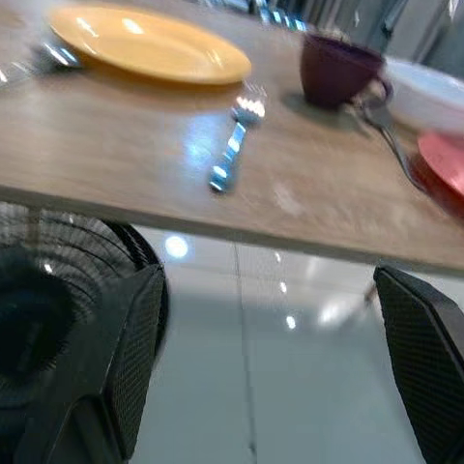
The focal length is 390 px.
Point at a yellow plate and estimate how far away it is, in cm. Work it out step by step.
Position in the image: (134, 39)
Edges: (50, 16), (249, 70)
Apparent size = sqrt((249 - 50)^2 + (70 - 16)^2) = 206 px
True size: about 21.4 cm
Distance from the camera = focal length * true size / apparent size = 390 * 21.4 / 206 = 40.5 cm
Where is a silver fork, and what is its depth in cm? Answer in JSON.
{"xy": [248, 110], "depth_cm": 37.3}
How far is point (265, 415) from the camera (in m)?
0.887
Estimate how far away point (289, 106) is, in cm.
42.2
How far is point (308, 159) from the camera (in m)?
0.337
